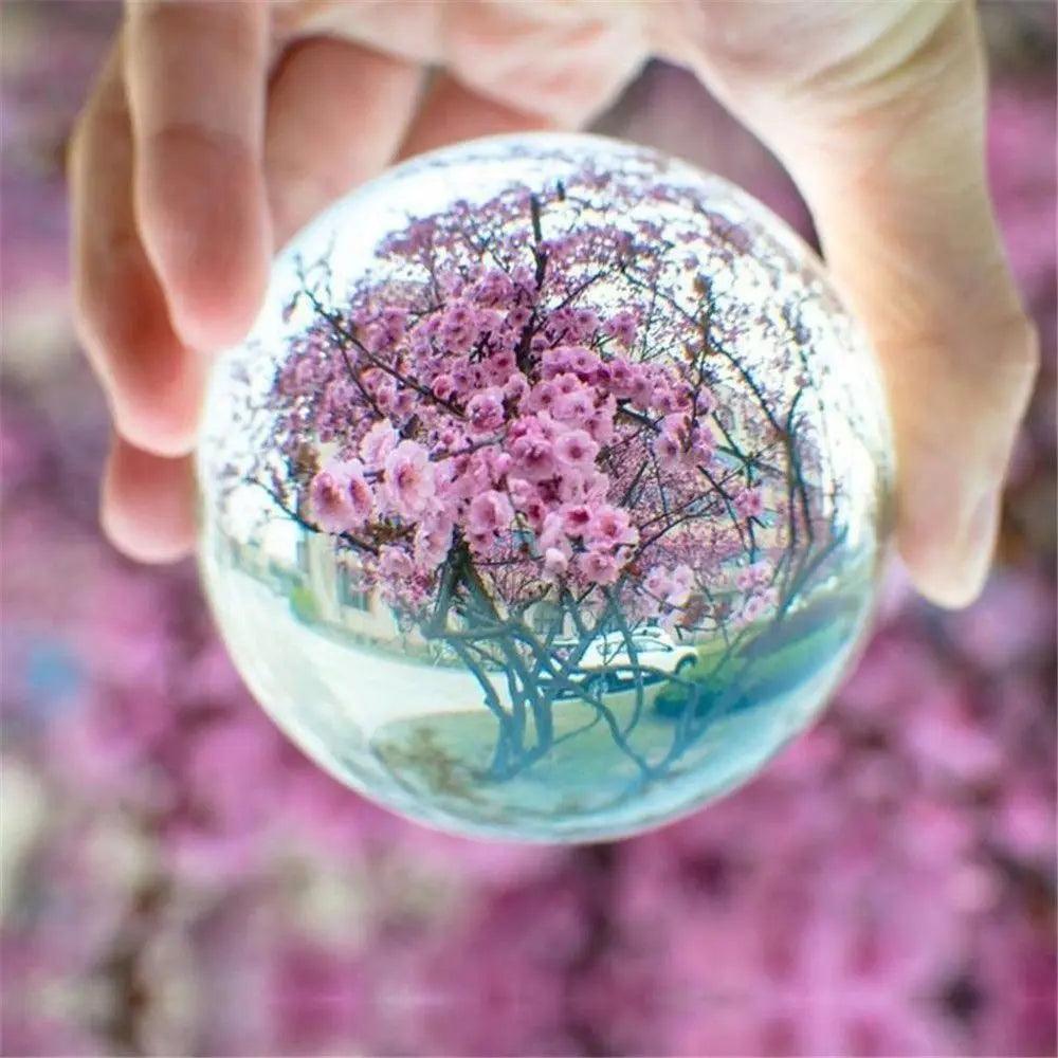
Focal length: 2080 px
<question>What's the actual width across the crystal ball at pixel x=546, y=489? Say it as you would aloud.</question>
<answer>Eight centimetres</answer>
